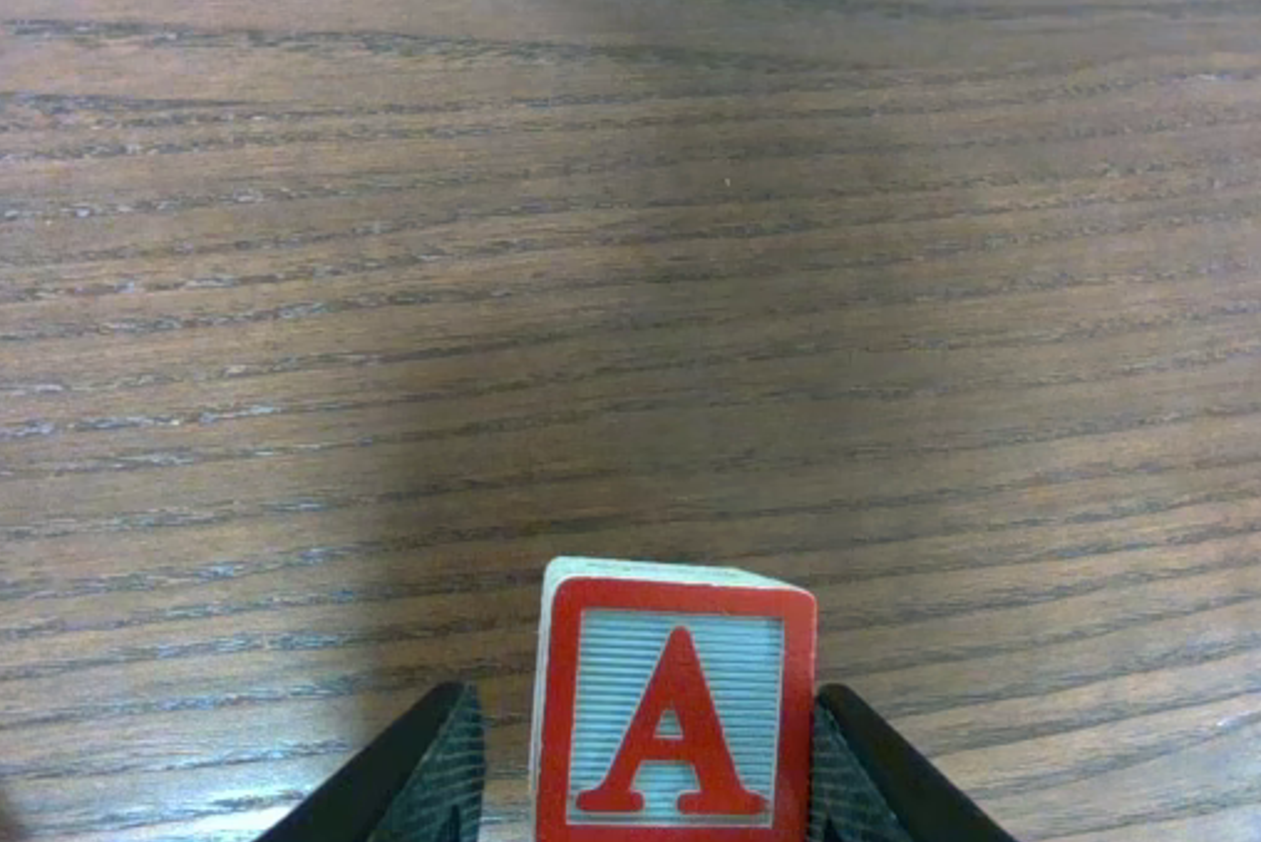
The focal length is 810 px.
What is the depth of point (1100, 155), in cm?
13.3
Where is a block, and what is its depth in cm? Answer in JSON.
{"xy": [671, 714], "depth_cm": 8.5}
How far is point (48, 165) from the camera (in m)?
0.110
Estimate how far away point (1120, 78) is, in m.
0.135
